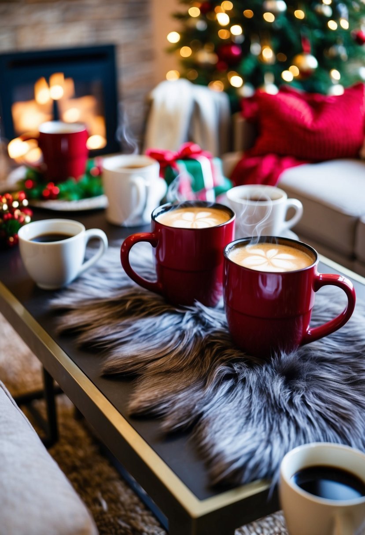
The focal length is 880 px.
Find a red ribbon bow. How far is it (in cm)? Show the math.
Location: (176, 155)
Edge pixels: (147, 155), (210, 152)
Size in the image = sqrt((210 - 147)^2 + (155 - 152)^2) = 63 px
Physical size: about 12.1 cm
Depth = focal length * physical size / size in the image = 880 * 12.1 / 63 = 169.0 cm
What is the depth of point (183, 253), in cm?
125.9
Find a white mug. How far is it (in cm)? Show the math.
Location: (57, 250)
Edge pixels: (21, 255), (106, 243)
Size in the image = sqrt((106 - 21)^2 + (255 - 243)^2) = 86 px
Physical size: about 13.4 cm
Depth = focal length * physical size / size in the image = 880 * 13.4 / 86 = 137.1 cm
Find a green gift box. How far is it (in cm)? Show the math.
Location: (199, 174)
Edge pixels: (166, 167), (231, 182)
Size in the image = sqrt((231 - 166)^2 + (182 - 167)^2) = 67 px
Physical size: about 12.7 cm
Depth = focal length * physical size / size in the image = 880 * 12.7 / 67 = 166.8 cm
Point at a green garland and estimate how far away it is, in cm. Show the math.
Location: (64, 187)
Edge pixels: (20, 187), (101, 183)
Size in the image = sqrt((101 - 20)^2 + (187 - 183)^2) = 81 px
Physical size: about 15.6 cm
Depth = focal length * physical size / size in the image = 880 * 15.6 / 81 = 169.5 cm
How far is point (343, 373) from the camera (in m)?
1.179
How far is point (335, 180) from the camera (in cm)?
219.0
